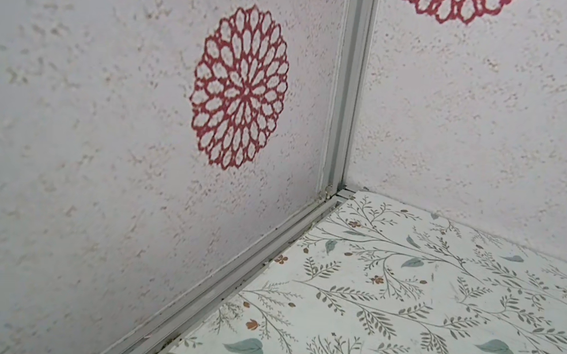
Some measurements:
- does the camera sit more than 1000 mm from the surface at (x=495, y=198)
= No.
- How far does the surface at (x=74, y=262) lie from the point of view of this shot, in millimetres? Digits only.
= 310
- Tell me which of the surface at (x=191, y=217) and the surface at (x=310, y=36) sits nearer to the lens.
= surface at (x=191, y=217)
